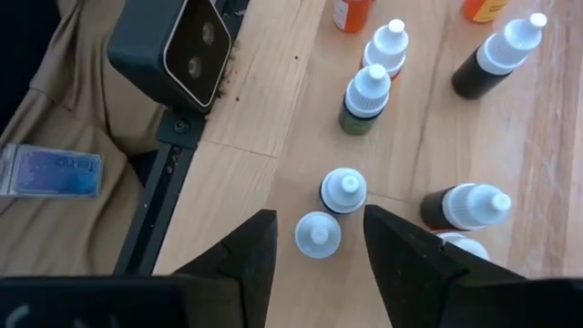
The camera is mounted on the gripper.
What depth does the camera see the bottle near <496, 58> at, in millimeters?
The depth is 125 millimeters.

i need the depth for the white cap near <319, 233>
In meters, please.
About 0.107 meters.

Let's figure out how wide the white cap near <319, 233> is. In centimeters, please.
Something like 1.7 centimeters.

